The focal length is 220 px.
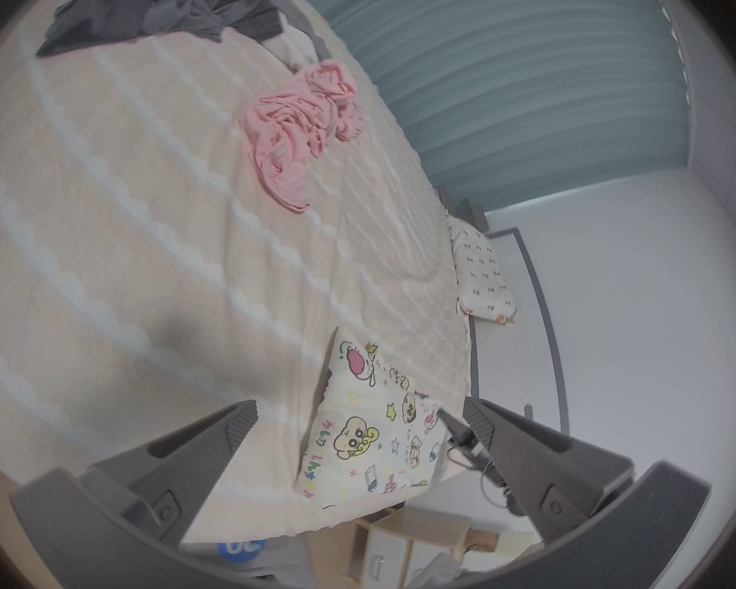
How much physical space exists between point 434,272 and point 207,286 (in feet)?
2.237

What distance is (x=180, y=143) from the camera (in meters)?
0.137

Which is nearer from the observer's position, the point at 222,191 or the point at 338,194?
the point at 222,191

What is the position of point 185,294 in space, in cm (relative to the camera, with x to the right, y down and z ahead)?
(-14.1, 0.0, 13.7)

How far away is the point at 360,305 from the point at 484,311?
3.062 ft

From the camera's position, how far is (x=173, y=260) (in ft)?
0.430

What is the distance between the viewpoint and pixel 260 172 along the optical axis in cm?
21.4

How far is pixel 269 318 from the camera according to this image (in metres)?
0.198

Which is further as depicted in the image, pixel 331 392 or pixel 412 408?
pixel 412 408

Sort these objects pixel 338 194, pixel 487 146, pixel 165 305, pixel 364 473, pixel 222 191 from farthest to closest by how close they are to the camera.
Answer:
pixel 487 146 > pixel 338 194 > pixel 364 473 > pixel 222 191 > pixel 165 305

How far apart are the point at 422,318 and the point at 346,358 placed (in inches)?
13.75

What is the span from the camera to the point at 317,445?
0.587ft

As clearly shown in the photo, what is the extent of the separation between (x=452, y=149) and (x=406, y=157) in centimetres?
68.0

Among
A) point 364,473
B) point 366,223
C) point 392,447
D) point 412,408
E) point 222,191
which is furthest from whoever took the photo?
point 366,223

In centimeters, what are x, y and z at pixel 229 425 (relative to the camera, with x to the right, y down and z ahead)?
(-5.2, 5.0, 6.6)

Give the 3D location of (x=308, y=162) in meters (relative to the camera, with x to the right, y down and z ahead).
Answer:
(-0.089, -0.202, 0.295)

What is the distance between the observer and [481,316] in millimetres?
1055

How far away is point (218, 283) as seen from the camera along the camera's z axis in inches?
6.33

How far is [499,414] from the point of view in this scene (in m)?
0.069

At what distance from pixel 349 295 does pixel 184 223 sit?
8.67 inches

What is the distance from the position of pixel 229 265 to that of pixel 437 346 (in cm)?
57.2

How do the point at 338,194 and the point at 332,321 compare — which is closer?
the point at 332,321

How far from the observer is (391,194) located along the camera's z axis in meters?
0.560
